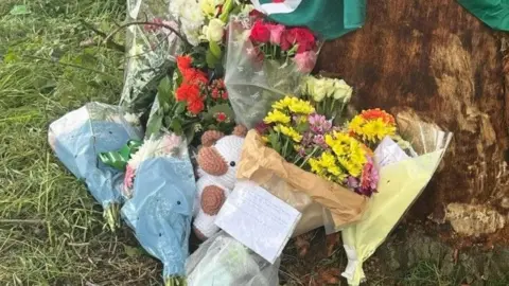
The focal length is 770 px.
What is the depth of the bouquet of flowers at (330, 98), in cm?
278.7
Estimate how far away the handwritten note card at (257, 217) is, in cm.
264.8
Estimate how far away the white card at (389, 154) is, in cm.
269.3
